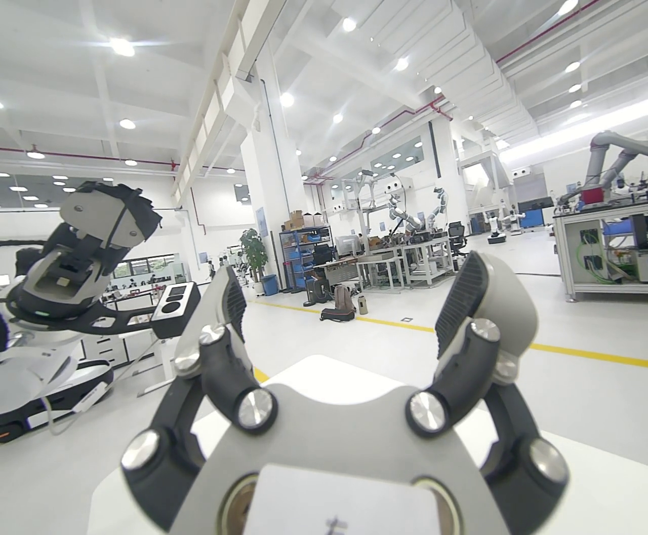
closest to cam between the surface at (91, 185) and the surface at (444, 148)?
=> The surface at (91, 185)
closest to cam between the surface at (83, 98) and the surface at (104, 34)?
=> The surface at (104, 34)
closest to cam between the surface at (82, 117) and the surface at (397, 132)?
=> The surface at (82, 117)
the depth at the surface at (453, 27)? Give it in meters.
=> About 4.24 m
